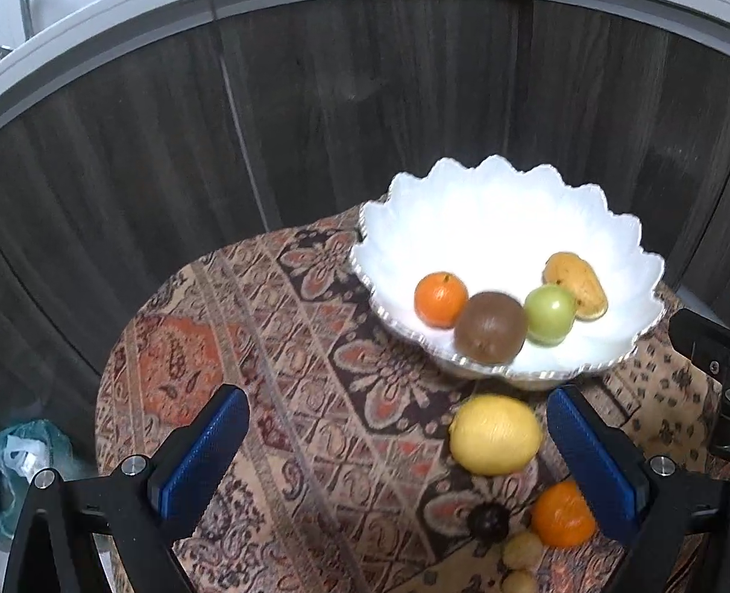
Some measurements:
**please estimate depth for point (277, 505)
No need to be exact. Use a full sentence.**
The distance between the camera and point (277, 505) comes out to 23 cm.

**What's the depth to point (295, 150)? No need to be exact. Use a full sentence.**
From the lens, point (295, 150) is about 47 cm away.

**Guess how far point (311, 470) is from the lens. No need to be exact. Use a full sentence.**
Point (311, 470) lies at roughly 25 cm from the camera.

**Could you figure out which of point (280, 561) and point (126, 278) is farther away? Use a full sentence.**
Comparing how far point (280, 561) and point (126, 278) are from the camera, the farther is point (126, 278).

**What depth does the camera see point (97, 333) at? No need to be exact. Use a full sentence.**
From the lens, point (97, 333) is about 49 cm away.

